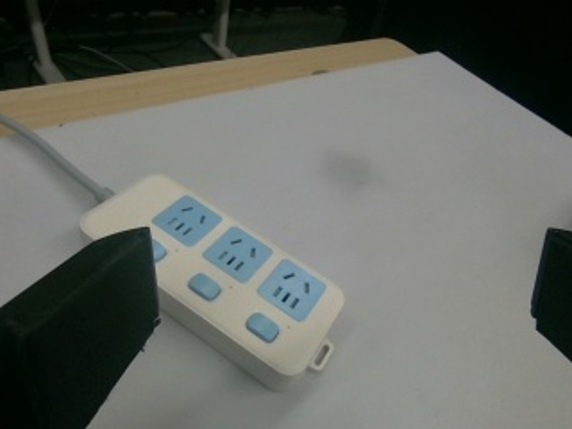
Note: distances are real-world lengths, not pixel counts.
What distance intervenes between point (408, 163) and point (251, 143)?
168 millimetres

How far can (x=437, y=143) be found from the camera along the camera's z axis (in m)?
0.448

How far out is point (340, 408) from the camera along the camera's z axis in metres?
0.229

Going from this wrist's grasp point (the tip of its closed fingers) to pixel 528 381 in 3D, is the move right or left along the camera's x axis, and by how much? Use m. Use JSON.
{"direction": "right", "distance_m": 0.156}

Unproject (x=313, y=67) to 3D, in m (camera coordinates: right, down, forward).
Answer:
(0.040, -0.209, 0.547)

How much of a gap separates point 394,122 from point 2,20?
169.1 cm

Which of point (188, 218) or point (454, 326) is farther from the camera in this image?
point (454, 326)

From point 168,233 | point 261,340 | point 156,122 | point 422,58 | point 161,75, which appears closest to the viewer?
point 261,340

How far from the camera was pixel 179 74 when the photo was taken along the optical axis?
0.464 metres

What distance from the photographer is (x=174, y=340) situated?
0.776ft

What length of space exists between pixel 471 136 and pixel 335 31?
202.6 centimetres

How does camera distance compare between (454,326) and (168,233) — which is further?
(454,326)

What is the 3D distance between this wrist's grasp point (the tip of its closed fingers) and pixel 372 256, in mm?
209

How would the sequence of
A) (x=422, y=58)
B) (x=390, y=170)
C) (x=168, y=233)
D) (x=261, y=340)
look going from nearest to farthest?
(x=261, y=340) < (x=168, y=233) < (x=390, y=170) < (x=422, y=58)

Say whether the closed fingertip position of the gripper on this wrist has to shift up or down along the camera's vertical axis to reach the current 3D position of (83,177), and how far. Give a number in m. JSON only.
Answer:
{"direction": "up", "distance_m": 0.034}

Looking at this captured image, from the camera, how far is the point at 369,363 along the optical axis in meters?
0.251

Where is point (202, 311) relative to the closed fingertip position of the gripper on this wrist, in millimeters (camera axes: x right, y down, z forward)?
(-63, 47, 109)

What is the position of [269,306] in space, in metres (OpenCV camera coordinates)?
(-0.010, 0.055, 0.231)

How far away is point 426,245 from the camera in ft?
1.095

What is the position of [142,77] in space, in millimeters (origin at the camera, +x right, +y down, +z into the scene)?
(-161, -154, 445)

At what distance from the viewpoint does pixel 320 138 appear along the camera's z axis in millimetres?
406

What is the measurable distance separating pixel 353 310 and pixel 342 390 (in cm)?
5.7

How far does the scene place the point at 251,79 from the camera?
49.0cm

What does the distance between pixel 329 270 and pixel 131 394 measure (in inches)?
5.98

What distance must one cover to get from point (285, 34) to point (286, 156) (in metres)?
1.918

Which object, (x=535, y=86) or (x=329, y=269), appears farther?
(x=535, y=86)

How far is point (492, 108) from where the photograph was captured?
1.785ft
